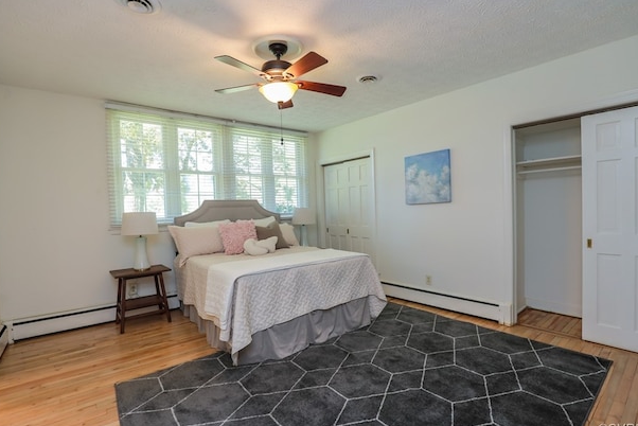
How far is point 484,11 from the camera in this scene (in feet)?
7.01

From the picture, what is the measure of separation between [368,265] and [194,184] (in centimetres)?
254

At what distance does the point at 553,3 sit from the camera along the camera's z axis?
6.78ft

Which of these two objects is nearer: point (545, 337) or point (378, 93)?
point (545, 337)

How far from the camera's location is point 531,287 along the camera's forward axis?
380 centimetres

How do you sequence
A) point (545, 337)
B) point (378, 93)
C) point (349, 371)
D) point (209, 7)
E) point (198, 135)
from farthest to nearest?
point (198, 135) > point (378, 93) > point (545, 337) > point (349, 371) > point (209, 7)

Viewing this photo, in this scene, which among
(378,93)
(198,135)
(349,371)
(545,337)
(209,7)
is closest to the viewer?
(209,7)

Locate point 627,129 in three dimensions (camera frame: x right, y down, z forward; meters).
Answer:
(2.48, -0.67, 2.58)

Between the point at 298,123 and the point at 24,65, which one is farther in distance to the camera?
the point at 298,123

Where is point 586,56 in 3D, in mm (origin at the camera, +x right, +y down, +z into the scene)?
(2263, -1320, 2732)

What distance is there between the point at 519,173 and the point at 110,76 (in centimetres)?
430

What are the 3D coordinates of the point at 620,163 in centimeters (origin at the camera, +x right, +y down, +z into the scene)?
(246, -40, 262)

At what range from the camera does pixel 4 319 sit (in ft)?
10.5

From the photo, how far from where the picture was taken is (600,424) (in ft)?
5.80

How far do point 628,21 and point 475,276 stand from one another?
2455 millimetres

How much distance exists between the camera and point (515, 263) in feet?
10.8

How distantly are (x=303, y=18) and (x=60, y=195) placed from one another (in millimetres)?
3148

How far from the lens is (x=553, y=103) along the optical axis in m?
2.92

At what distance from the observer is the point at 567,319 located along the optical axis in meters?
3.39

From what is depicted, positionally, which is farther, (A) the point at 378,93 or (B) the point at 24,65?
(A) the point at 378,93

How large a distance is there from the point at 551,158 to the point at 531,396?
7.84 feet

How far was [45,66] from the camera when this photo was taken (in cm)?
284

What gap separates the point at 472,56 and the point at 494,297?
2360 millimetres
